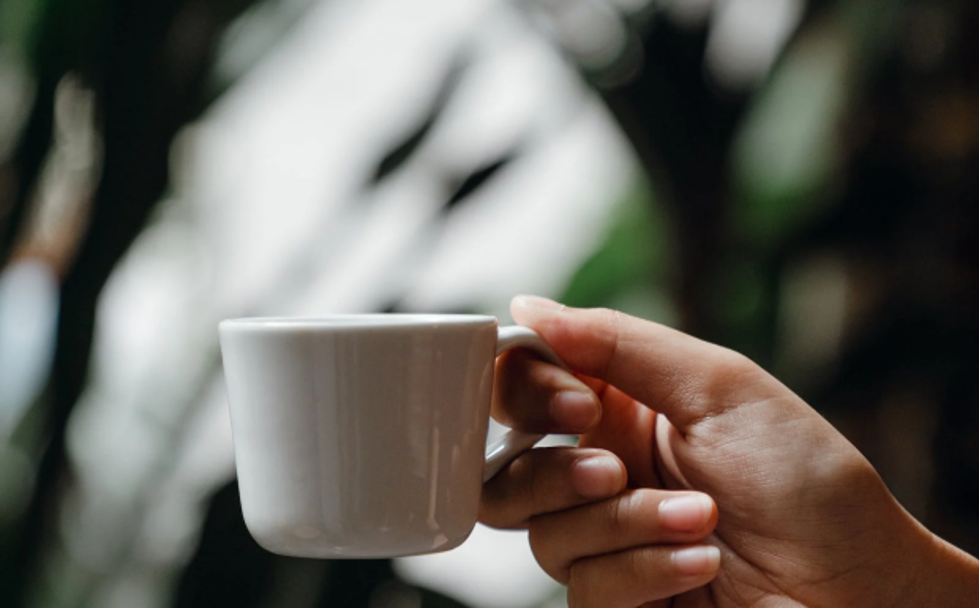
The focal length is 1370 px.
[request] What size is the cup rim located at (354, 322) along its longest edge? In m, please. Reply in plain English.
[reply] Measured along its longest side, the cup rim located at (354, 322) is about 0.070 m.
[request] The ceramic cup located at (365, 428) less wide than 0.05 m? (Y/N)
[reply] N
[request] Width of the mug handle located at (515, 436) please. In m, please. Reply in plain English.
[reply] The true width of the mug handle located at (515, 436) is 0.022 m.
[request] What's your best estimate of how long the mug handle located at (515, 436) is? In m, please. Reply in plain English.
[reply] The true length of the mug handle located at (515, 436), not its pixel size, is 0.045 m.
